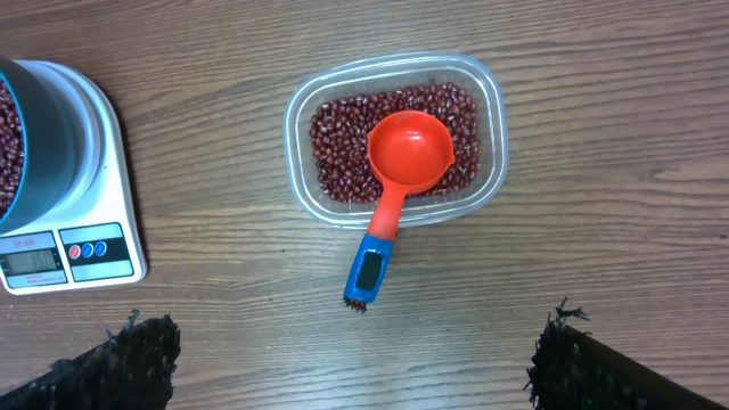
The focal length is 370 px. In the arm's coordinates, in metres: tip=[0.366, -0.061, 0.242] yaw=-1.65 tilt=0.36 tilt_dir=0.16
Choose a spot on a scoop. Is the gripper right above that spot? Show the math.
Scoop: at (411, 142)
Spot straight below the gripper: (384, 234)
Gap right in the image ≈ 0.020 m
Gap up in the image ≈ 0.067 m
Image right, in the arm's axes = (cos(yaw), sin(yaw)) = (cos(-1.65), sin(-1.65)) = (-0.079, -0.997)
Image up, in the arm's axes = (-sin(yaw), cos(yaw)) = (0.997, -0.079)
Move = gap right × image right + gap up × image up = 0.020 × (-0.079, -0.997) + 0.067 × (0.997, -0.079) = (0.065, -0.025) m
Goal = tip + move = (0.366, -0.061) + (0.065, -0.025) = (0.431, -0.086) m
Distance to move = √(0.065² + (-0.025)²) = 0.070 m
Lined up (within 0.02 m)? 0.070 ≥ 0.02, so no
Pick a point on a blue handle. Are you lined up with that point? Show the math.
Blue handle: at (376, 248)
Spot straight below the gripper: (384, 234)
Gap right in the image ≈ -0.005 m
Gap up in the image ≈ -0.009 m
Image right, in the arm's axes = (cos(yaw), sin(yaw)) = (cos(-1.65), sin(-1.65)) = (-0.079, -0.997)
Image up, in the arm's axes = (-sin(yaw), cos(yaw)) = (0.997, -0.079)
Move = gap right × image right + gap up × image up = -0.005 × (-0.079, -0.997) + (-0.009) × (0.997, -0.079) = (-0.009, 0.006) m
Goal = tip + move = (0.366, -0.061) + (-0.009, 0.006) = (0.357, -0.055) m
Distance to move = √((-0.009)² + 0.006²) = 0.011 m
Lined up (within 0.02 m)? 0.011 < 0.02, so yes
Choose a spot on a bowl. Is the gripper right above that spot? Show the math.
Bowl: at (381, 74)
Spot straight below the gripper: (384, 234)
Gap right in the image ≈ -0.003 m
Gap up in the image ≈ 0.114 m
Image right, in the arm's axes = (cos(yaw), sin(yaw)) = (cos(-1.65), sin(-1.65)) = (-0.079, -0.997)
Image up, in the arm's axes = (-sin(yaw), cos(yaw)) = (0.997, -0.079)
Move = gap right × image right + gap up × image up = -0.003 × (-0.079, -0.997) + 0.114 × (0.997, -0.079) = (0.114, -0.006) m
Goal = tip + move = (0.366, -0.061) + (0.114, -0.006) = (0.480, -0.067) m
Distance to move = √(0.114² + (-0.006)²) = 0.114 m
Lined up (within 0.02 m)? 0.114 ≥ 0.02, so no
